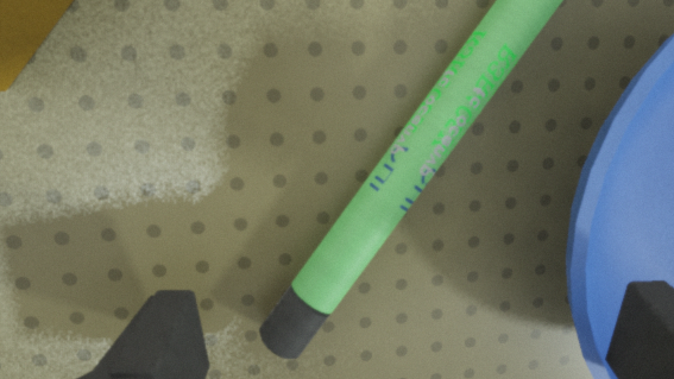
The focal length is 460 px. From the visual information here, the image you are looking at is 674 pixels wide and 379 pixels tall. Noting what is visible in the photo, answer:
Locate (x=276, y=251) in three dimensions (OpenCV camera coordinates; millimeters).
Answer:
(-13, 13, 100)

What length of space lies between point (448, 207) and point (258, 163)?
43 mm

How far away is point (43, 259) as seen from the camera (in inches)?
3.68

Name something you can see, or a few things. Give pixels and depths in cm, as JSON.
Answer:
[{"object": "pen", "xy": [410, 163], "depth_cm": 8.9}]

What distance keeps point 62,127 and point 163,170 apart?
2.0 centimetres

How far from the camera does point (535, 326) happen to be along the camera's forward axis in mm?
114

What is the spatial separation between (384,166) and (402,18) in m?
0.030

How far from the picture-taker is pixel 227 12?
3.48 inches

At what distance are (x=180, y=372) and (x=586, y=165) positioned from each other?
0.080 meters

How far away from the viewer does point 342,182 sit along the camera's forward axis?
9.9cm

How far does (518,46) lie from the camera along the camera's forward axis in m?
0.088

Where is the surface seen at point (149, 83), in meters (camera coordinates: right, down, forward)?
(-0.036, -0.020, 0.089)

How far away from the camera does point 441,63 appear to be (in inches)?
3.79

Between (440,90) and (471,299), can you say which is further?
(471,299)

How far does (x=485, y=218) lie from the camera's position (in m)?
0.106

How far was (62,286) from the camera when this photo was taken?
95 millimetres
